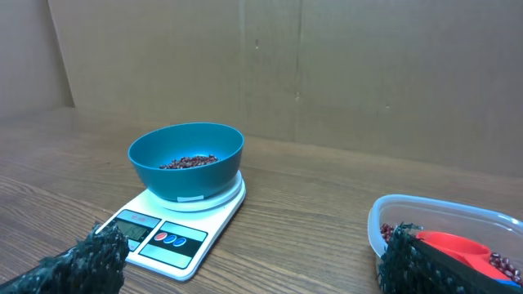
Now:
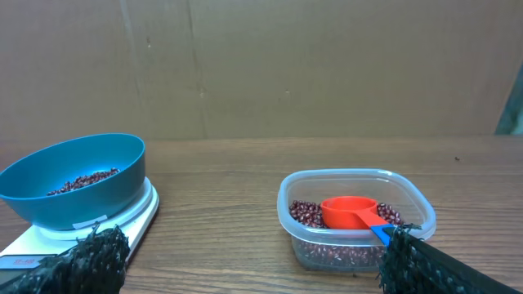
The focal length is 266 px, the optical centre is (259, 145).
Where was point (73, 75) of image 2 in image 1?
[188, 68]
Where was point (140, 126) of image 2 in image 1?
[234, 120]
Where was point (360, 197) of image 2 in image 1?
[467, 239]
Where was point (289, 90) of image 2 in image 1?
[390, 105]
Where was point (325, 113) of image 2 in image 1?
[428, 136]
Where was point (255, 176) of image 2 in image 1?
[339, 189]
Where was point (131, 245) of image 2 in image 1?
[219, 227]
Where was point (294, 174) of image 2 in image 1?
[390, 196]
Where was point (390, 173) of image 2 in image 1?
[515, 221]
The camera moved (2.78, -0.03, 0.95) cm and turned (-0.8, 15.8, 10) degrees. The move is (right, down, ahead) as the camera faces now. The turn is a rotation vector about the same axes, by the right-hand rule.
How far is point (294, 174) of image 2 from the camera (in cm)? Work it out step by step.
Match in image 1: (390, 196)
Lens distortion: small
With the camera's turn undone = (390, 196) rotated by (0.8, -15.8, -10) degrees = (314, 172)
Parallax in x = 314 - 294 = 20 px
Pixels from centre = 314 - 259 = 55 px
Depth = (focal length * move right - pixels from centre * move ahead) / parallax = (266 * 2.78 - 55 * 0.95) / 20 = (739.48 - 52.25) / 20 = 687.23 / 20 = 34.4 cm
